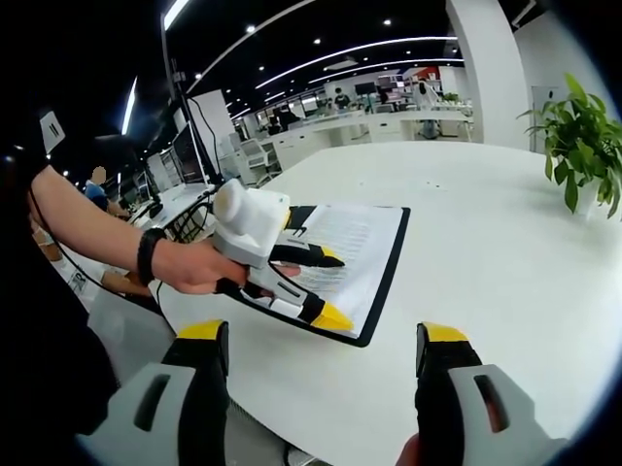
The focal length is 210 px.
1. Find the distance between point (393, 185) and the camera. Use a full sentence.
The distance from the camera to point (393, 185) is 53.5cm.
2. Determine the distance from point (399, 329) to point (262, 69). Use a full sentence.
The direct distance between point (399, 329) and point (262, 69) works out to 553.2cm.
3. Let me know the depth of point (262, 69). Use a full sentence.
The camera sees point (262, 69) at a depth of 357.2cm.
